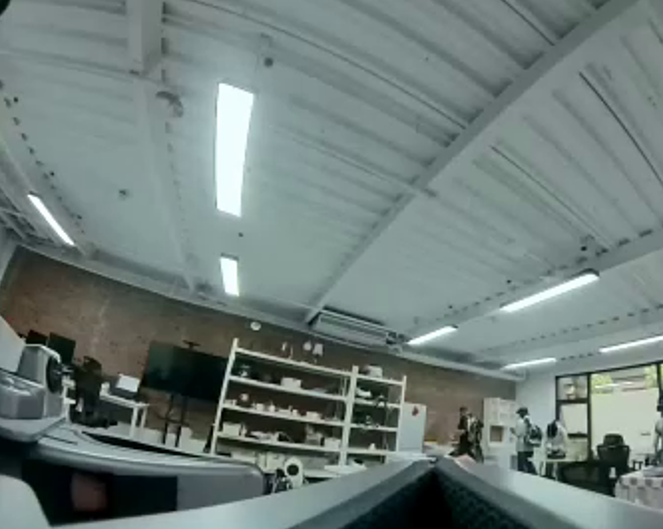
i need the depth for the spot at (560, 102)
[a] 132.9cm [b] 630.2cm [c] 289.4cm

[a]

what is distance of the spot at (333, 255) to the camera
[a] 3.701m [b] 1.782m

[a]

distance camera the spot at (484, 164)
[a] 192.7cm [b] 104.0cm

[a]

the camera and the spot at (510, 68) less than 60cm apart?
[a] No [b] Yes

[a]

